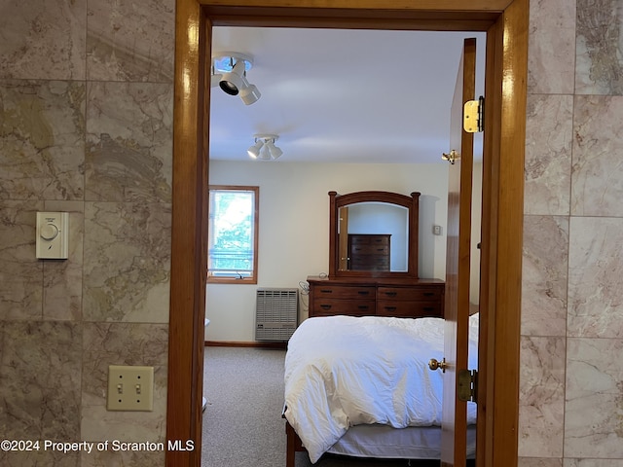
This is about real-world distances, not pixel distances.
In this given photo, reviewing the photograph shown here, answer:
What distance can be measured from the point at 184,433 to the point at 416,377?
67.2 inches

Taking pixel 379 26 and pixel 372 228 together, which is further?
pixel 372 228

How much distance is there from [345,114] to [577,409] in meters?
2.56

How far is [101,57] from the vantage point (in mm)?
1013

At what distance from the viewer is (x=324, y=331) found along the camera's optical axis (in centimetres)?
316

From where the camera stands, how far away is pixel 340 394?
233 centimetres

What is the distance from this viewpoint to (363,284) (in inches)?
187

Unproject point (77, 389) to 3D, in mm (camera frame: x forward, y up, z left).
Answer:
(1009, -392, 587)

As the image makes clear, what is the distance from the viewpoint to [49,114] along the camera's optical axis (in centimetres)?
102

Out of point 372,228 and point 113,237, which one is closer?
point 113,237

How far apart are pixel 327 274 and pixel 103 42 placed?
431cm

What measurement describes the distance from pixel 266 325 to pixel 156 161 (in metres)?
4.26

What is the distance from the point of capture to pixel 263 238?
17.0 feet

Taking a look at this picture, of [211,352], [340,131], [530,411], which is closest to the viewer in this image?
[530,411]

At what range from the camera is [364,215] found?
16.7ft

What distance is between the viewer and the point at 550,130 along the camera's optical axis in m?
0.99

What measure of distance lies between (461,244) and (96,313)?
1044 mm

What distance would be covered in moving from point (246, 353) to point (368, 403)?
285cm

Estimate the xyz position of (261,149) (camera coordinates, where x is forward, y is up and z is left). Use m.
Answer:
(4.00, 0.84, 0.50)

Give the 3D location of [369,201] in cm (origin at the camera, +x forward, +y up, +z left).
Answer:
(507, 40, -73)

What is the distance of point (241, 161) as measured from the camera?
17.1 ft

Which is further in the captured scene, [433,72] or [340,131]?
[340,131]

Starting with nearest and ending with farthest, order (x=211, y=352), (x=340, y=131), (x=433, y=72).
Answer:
(x=433, y=72) → (x=340, y=131) → (x=211, y=352)
